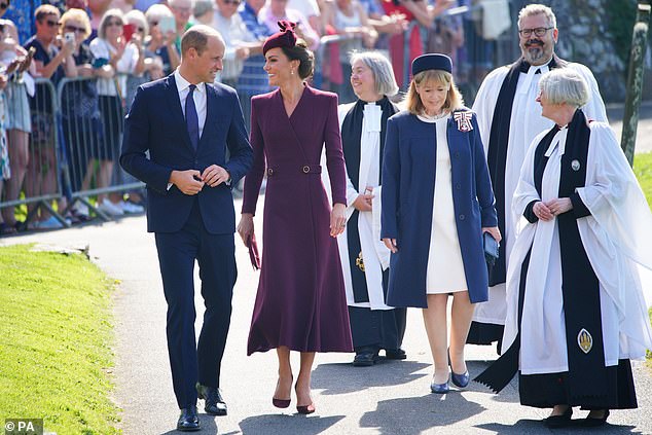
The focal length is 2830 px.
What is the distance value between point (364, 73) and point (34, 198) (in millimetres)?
9744

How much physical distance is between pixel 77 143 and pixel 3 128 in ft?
9.50

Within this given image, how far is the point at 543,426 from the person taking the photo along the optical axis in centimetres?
1498

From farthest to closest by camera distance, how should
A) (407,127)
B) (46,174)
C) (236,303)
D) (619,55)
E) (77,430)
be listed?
(619,55), (46,174), (236,303), (407,127), (77,430)

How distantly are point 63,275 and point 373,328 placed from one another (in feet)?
13.6

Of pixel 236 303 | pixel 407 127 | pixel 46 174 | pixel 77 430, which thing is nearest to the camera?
pixel 77 430

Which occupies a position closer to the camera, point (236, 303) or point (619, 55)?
point (236, 303)

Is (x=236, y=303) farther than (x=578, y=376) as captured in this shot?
Yes

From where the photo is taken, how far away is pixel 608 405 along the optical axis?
14719 millimetres

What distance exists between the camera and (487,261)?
17.4 m

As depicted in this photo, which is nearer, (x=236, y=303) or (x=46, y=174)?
(x=236, y=303)

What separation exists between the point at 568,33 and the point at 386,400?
32906mm

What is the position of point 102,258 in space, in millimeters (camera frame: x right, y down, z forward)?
(-2033, 374, 25687)

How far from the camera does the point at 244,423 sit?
50.0 feet

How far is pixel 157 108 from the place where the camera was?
15.3 meters

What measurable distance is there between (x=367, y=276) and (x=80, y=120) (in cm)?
1078

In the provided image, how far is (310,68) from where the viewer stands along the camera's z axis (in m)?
15.9

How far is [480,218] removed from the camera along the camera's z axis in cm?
1714

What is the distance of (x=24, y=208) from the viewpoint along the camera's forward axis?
30.3 meters

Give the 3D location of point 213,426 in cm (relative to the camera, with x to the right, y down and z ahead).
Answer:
(-60, 112, 1510)

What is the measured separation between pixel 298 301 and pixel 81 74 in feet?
45.3

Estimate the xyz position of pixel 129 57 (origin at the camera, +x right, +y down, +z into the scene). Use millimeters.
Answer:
(-2117, -1724, 30375)

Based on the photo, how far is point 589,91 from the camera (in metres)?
16.0
